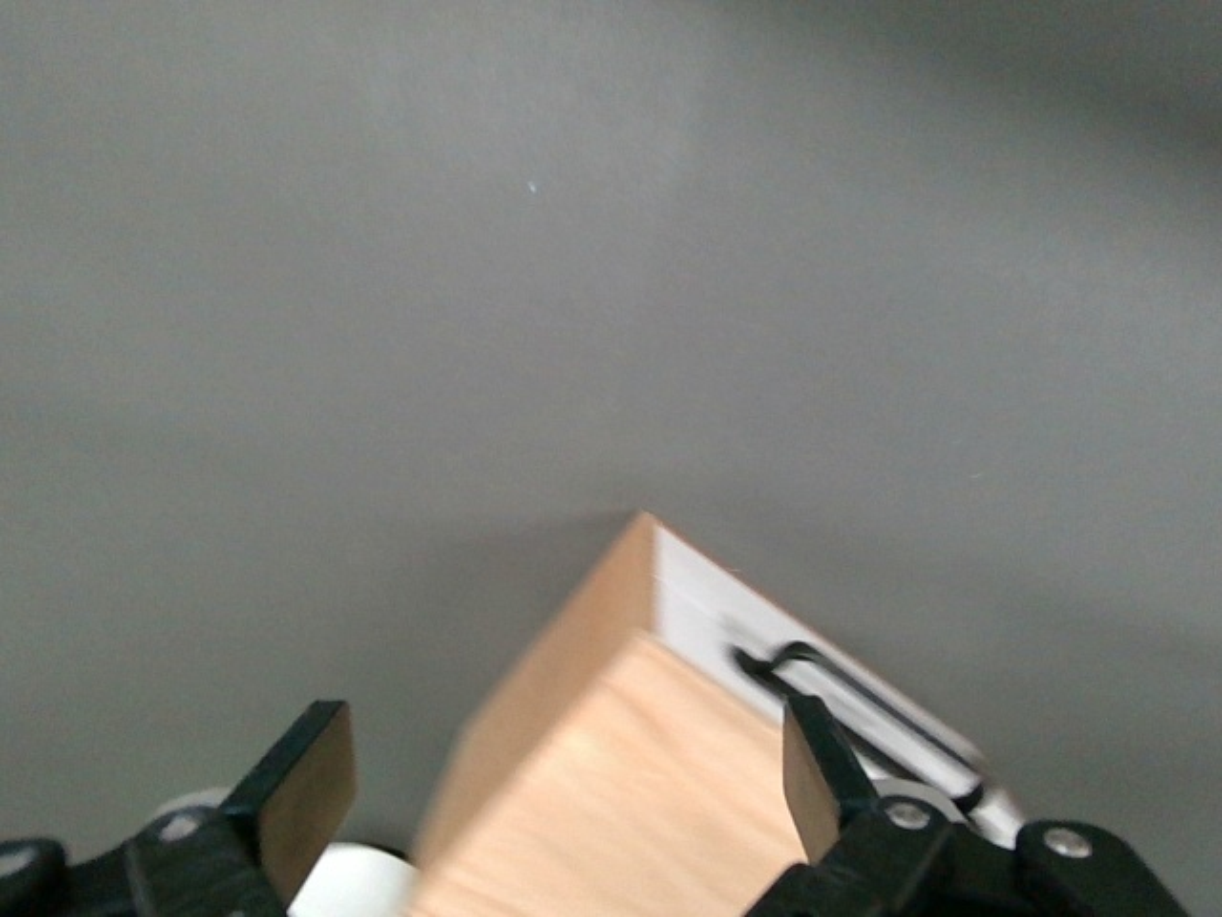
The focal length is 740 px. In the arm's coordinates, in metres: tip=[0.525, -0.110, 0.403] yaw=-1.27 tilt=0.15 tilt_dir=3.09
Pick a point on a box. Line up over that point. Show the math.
Box: at (631, 782)
Spot straight below the gripper: (630, 425)
Error right in the image ≈ 0.004 m
Error up in the image ≈ -0.157 m
Image right, in the arm's axes = (cos(yaw), sin(yaw)) = (cos(-1.27), sin(-1.27)) = (0.296, -0.955)
Image up, in the arm's axes = (-sin(yaw), cos(yaw)) = (0.955, 0.296)
Move = error right · image right + error up · image up = 0.004 · (0.296, -0.955) + (-0.157) · (0.955, 0.296) = (-0.149, -0.050) m
Target = tip + move = (0.525, -0.110) + (-0.149, -0.050) = (0.376, -0.160) m
Length of the move = √((-0.149)² + (-0.050)²) = 0.157 m
Lined up before the move (within 0.02 m)? 0.157 ≥ 0.02, so no
